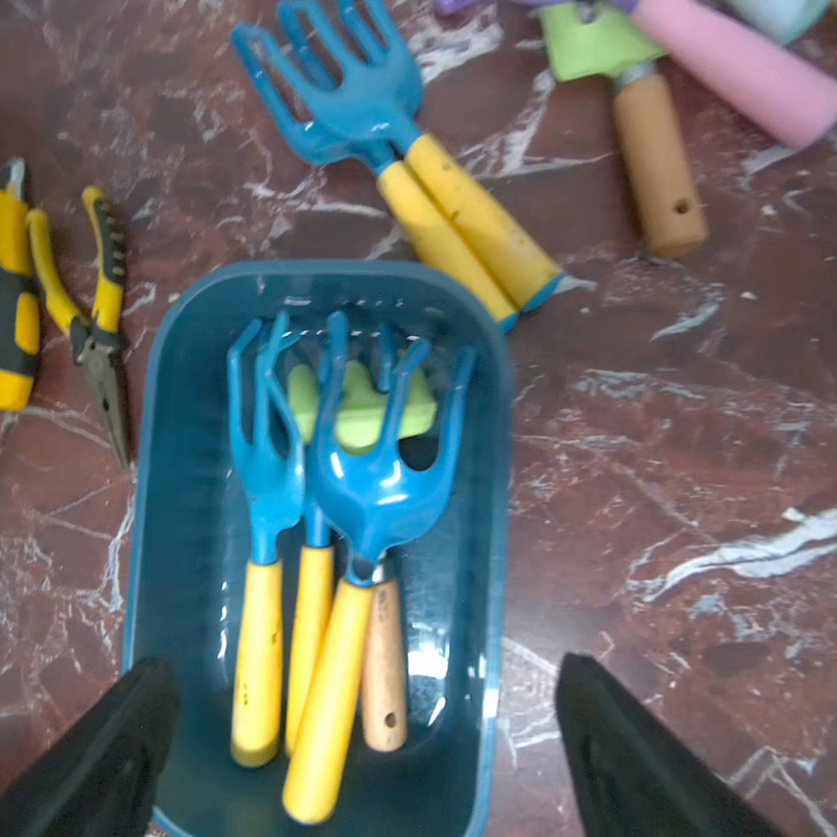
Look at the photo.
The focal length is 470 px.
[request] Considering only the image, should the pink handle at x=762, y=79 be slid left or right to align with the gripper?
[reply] Left
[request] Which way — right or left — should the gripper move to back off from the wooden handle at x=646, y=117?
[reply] Left
